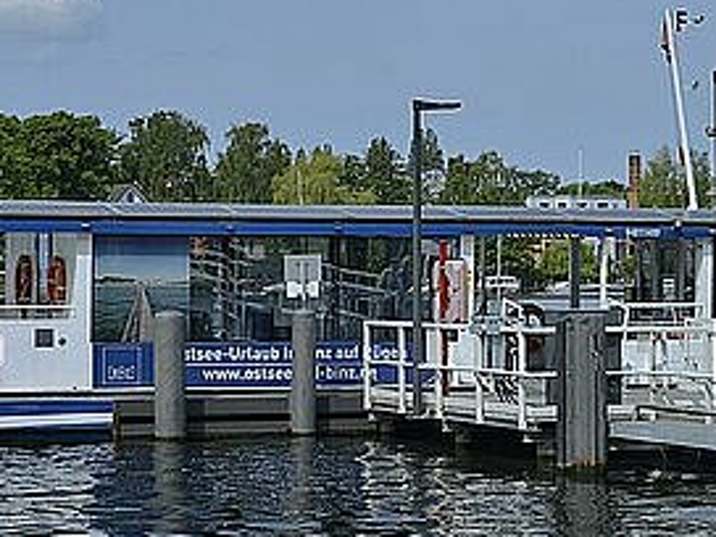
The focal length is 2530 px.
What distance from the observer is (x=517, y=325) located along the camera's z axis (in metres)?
33.2

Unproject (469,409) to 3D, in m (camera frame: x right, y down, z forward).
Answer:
(1.45, 1.82, 32.72)

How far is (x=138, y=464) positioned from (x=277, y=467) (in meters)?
1.79

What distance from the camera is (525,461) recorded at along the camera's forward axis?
103ft

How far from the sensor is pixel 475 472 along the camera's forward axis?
99.9ft

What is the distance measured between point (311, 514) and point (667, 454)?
527 cm

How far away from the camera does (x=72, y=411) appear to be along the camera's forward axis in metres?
34.6

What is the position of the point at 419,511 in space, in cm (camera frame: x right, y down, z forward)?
(65, 255, 2648)

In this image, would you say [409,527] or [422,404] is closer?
[409,527]

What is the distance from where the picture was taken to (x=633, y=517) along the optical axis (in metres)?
25.7

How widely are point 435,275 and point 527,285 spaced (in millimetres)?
9816

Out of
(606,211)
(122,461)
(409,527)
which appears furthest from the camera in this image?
(606,211)

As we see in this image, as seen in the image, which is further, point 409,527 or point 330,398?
point 330,398

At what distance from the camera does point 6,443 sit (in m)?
34.4

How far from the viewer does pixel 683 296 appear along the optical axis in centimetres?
3851

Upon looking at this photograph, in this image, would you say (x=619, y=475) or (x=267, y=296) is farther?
(x=267, y=296)

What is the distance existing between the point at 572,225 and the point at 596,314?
8.21 metres

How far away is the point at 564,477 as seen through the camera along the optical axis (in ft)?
95.2

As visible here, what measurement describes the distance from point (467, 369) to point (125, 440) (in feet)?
17.2

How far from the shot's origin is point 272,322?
36000 mm

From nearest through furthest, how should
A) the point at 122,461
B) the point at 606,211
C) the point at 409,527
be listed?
1. the point at 409,527
2. the point at 122,461
3. the point at 606,211

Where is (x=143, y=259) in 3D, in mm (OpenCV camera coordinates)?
(-2989, -129, 35349)

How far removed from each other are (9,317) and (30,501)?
290 inches
